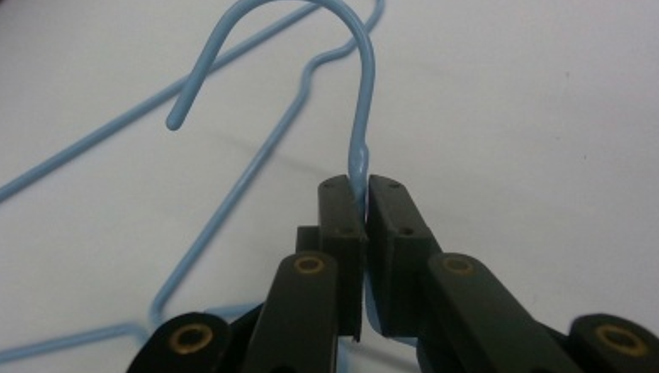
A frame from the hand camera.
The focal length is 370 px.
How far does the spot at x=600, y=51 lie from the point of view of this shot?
20 cm
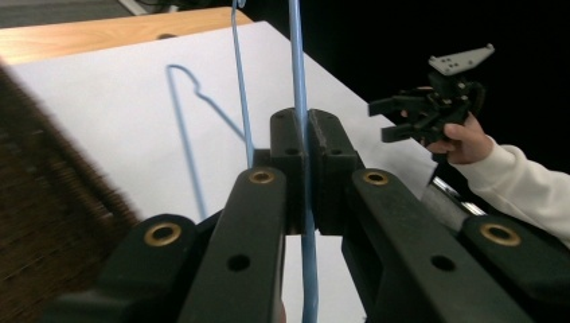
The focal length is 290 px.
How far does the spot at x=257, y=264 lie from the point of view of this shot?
5 cm
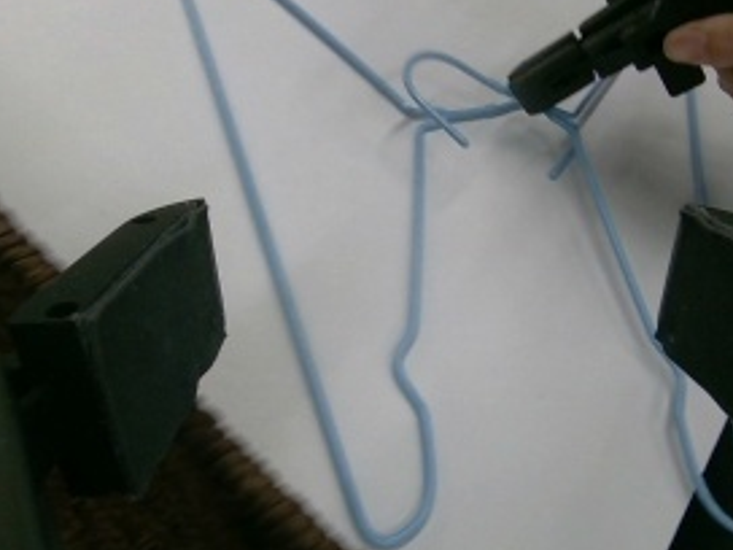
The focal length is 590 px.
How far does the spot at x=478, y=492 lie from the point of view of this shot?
22 cm
